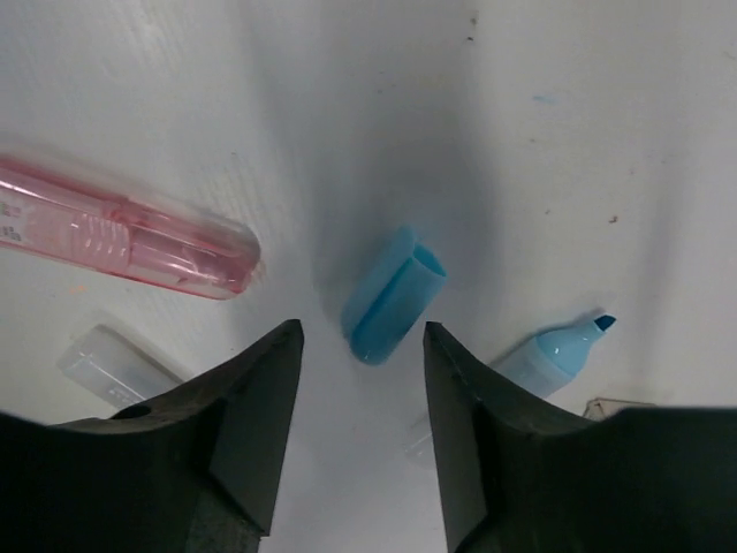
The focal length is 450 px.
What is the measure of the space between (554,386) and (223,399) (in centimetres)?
13.6

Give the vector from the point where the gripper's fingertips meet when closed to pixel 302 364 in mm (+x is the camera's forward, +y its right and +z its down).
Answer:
(34, -25, 18)

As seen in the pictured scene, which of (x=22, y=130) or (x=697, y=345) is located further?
(x=697, y=345)

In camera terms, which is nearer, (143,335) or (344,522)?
(143,335)

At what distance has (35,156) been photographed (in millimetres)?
135

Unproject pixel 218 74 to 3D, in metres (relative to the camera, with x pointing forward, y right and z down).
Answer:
(0.123, -0.044, -0.054)

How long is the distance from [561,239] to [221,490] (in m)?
0.126

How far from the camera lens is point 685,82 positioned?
12.5 centimetres

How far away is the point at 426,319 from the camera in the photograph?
170mm

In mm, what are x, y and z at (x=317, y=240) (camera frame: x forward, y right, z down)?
(151, -20, -11)

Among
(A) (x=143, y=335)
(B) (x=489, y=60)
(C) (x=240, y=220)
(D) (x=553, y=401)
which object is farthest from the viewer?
(D) (x=553, y=401)

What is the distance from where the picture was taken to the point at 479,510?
6.6cm

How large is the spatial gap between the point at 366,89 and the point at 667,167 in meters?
0.096

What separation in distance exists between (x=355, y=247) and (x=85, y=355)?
116 mm

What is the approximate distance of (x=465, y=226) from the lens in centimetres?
14.9

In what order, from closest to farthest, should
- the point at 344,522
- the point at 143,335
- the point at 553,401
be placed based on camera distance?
the point at 143,335 → the point at 553,401 → the point at 344,522

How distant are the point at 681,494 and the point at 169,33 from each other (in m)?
0.139

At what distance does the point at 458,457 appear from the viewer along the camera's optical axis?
0.268ft

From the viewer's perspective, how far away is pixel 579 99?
0.419 ft

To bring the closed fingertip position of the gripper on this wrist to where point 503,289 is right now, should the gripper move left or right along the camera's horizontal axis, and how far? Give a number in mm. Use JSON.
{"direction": "right", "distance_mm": 51}

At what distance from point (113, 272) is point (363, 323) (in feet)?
0.269

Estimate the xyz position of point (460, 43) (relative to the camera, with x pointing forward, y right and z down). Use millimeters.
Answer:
(119, 22, -61)

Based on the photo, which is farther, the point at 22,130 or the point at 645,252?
the point at 645,252

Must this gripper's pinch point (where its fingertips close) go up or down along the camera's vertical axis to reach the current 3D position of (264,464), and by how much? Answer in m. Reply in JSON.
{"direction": "down", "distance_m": 0.025}

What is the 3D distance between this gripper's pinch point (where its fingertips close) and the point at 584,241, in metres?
0.082

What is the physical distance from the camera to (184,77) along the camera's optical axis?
12.3 cm

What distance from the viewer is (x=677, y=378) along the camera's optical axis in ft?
0.624
